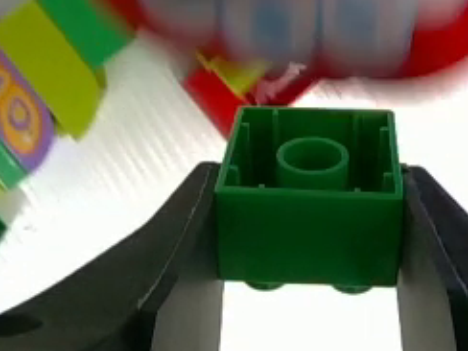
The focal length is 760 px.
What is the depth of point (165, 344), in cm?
7.8
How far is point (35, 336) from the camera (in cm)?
6.8
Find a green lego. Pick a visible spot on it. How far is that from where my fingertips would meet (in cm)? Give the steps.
Where the fingertips would meet: pixel (310, 180), depth ≈ 14.9 cm
Green lego: pixel (307, 206), depth ≈ 12.4 cm
Forward = object depth - fingertip depth = 12.4 - 14.9 = -2.5 cm
Right of the fingertips ≈ 0.0 cm
Down from the fingertips ≈ 0.1 cm
Distance = √(forward² + right² + down²) = √((-2.5)² + 0.0² + 0.1²) = 2.5 cm
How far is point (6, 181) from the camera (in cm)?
25.4
